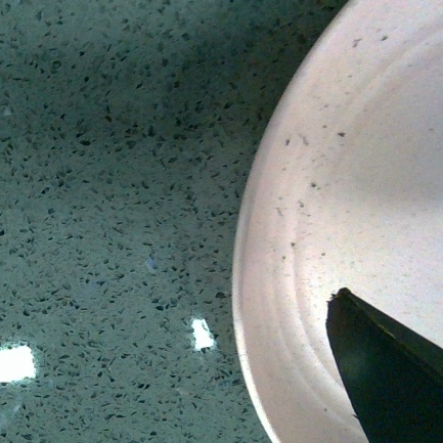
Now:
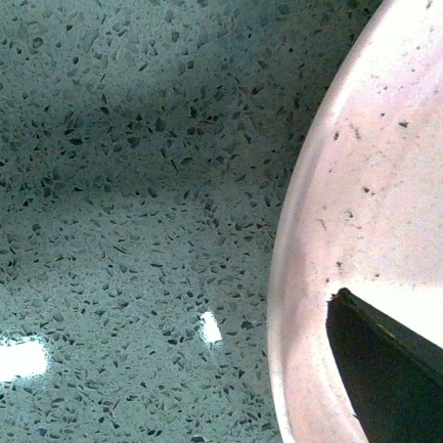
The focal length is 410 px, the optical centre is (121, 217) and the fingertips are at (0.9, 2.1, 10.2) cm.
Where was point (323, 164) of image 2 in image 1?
[278, 163]
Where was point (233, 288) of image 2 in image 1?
[209, 264]
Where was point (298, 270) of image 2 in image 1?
[259, 247]
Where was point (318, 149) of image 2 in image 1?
[272, 151]
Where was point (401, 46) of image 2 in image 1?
[337, 74]
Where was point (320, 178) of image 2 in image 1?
[276, 174]
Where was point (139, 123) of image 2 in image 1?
[136, 129]
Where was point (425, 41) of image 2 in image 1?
[354, 71]
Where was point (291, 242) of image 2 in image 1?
[252, 223]
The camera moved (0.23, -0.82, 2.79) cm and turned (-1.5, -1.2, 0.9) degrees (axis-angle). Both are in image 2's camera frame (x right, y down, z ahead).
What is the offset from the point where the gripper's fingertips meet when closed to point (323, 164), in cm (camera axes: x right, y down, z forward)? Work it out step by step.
Same point in image 1: (278, 163)
Lens distortion: small
With the camera's turn undone = (278, 163) rotated by (1.5, 1.2, -0.9) degrees = (288, 149)
Parallax in x = 288 − 323 = -35 px
Pixels from centre = 288 − 121 = 167 px
Depth = (focal length × move right − pixels from centre × move ahead) / parallax = (410 × 0.23 − 167 × 2.79) / (-35) = (94.3 − 465.93) / (-35) = -371.63 / (-35) = 10.6 cm
Right of the camera = (x − centre x) × depth / focal length = (323 − 121) × 10.6 / 410 = 5.2 cm
Down from the camera = (y − centre y) × depth / focal length = (164 − 217) × 10.6 / 410 = -1.4 cm
Offset = (right, down, depth) − fingertips = (5.2, -1.4, 10.6) − (0.9, 2.1, 10.2) = (4.3, -3.5, 0.4) cm
Between the fingers? no
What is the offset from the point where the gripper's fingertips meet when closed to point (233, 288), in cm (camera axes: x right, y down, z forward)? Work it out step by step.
Same point in image 1: (209, 264)
Lens distortion: small
With the camera's turn undone = (209, 264) rotated by (1.5, 1.2, -0.9) degrees = (218, 252)
Parallax in y = 252 − 288 = -36 px
Pixels from centre = 252 − 217 = 35 px
Depth = (focal length × move down − pixels from centre × move ahead) / parallax = (410 × (-0.82) − 35 × 2.79) / (-36) = (-336.2 − 97.65) / (-36) = -433.85 / (-36) = 12.1 cm
Right of the camera = (x − centre x) × depth / focal length = (233 − 121) × 12.1 / 410 = 3.3 cm
Down from the camera = (y − centre y) × depth / focal length = (288 − 217) × 12.1 / 410 = 2.1 cm
Offset = (right, down, depth) − fingertips = (3.3, 2.1, 12.1) − (0.9, 2.1, 10.2) = (2.4, 0.0, 1.9) cm
Between the fingers? no
